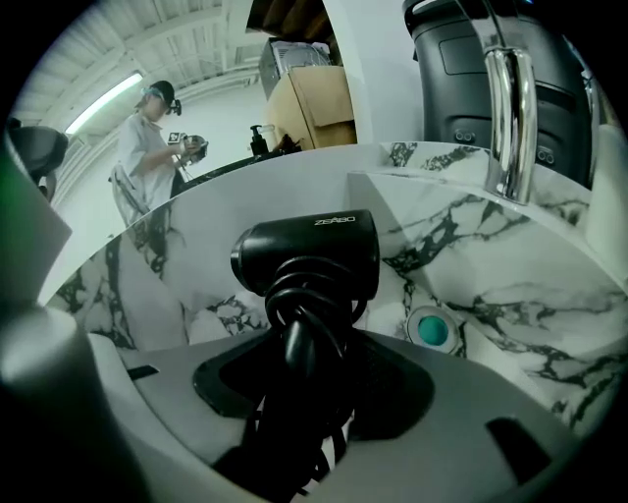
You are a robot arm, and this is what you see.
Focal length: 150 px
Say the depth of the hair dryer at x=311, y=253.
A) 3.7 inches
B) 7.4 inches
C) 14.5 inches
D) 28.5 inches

A

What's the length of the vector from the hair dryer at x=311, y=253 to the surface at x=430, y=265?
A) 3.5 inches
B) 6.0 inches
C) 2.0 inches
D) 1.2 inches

B

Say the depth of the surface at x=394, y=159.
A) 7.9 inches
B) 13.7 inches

A

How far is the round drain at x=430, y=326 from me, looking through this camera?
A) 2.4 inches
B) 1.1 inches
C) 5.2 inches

C

